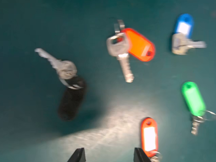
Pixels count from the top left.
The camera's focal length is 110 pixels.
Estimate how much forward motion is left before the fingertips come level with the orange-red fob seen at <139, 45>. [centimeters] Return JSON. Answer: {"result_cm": 7.3}
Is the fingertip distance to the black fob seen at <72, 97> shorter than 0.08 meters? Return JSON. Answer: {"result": true}
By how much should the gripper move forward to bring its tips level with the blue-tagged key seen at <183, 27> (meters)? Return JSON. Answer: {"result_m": 0.093}
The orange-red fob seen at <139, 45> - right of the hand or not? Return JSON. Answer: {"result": true}
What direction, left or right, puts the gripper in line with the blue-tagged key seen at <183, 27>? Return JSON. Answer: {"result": "right"}
